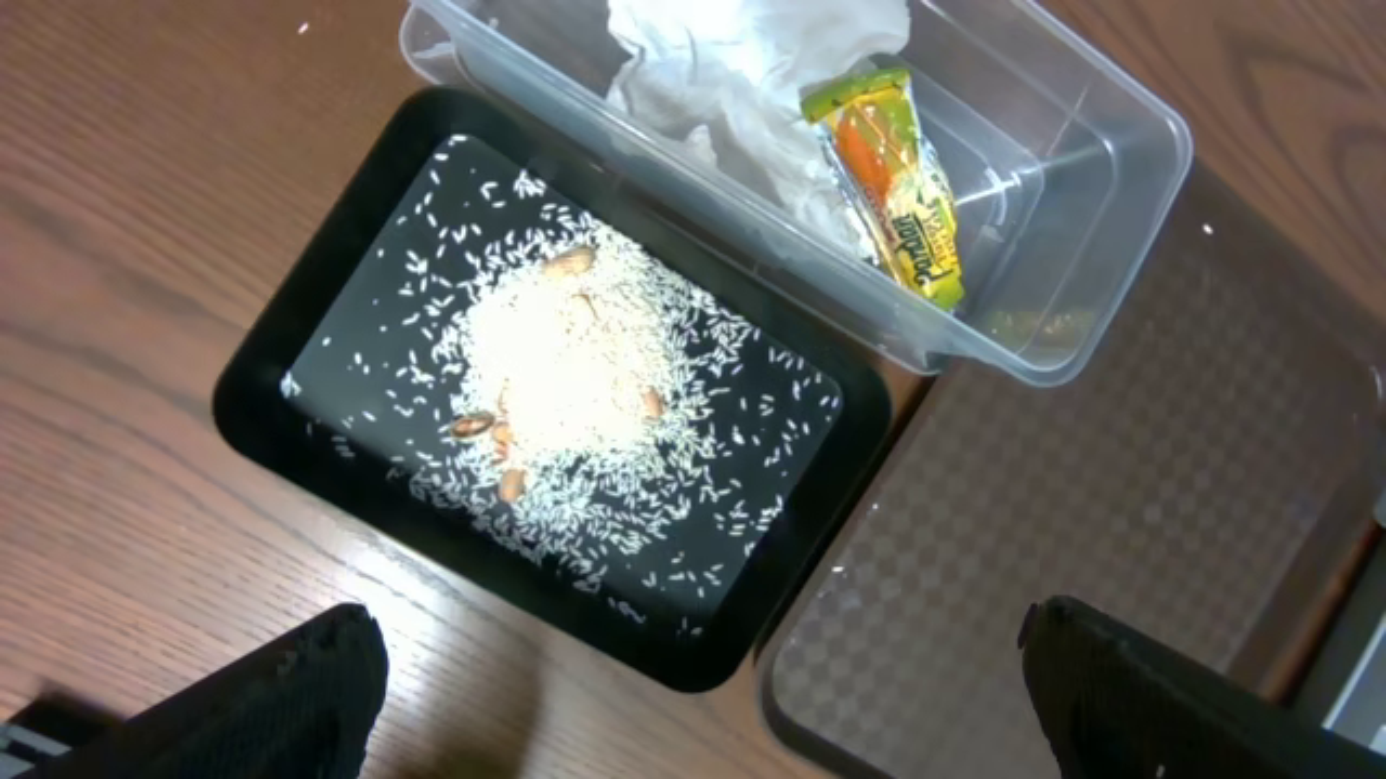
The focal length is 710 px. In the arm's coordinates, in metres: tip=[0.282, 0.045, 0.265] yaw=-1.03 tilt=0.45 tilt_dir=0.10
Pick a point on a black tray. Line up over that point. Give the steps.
Black tray: pixel (334, 299)
Where the gripper would land: (589, 427)
Error right in the image ≈ -0.121 m
Error up in the image ≈ 0.062 m
Image right, in the arm's axes = (cos(yaw), sin(yaw)) = (cos(-1.03), sin(-1.03)) = (0.515, -0.857)
Image up, in the arm's axes = (-sin(yaw), cos(yaw)) = (0.857, 0.515)
Move = error right × image right + error up × image up = -0.121 × (0.515, -0.857) + 0.062 × (0.857, 0.515) = (-0.009, 0.136) m
New position = tip + move = (0.282, 0.045) + (-0.009, 0.136) = (0.273, 0.181) m
Length of the move = √((-0.009)² + 0.136²) = 0.136 m
Lined up before moving (within 0.02 m)? 0.136 ≥ 0.02, so no
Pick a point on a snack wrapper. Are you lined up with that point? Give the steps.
Snack wrapper: pixel (858, 111)
Where the gripper would land: (589, 427)
Error right in the image ≈ 0.122 m
Error up in the image ≈ 0.153 m
Image right, in the arm's axes = (cos(yaw), sin(yaw)) = (cos(-1.03), sin(-1.03)) = (0.515, -0.857)
Image up, in the arm's axes = (-sin(yaw), cos(yaw)) = (0.857, 0.515)
Move = error right × image right + error up × image up = 0.122 × (0.515, -0.857) + 0.153 × (0.857, 0.515) = (0.194, -0.026) m
New position = tip + move = (0.282, 0.045) + (0.194, -0.026) = (0.476, 0.019) m
Length of the move = √(0.194² + (-0.026)²) = 0.196 m
Lined up (within 0.02 m)? 0.196 ≥ 0.02, so no
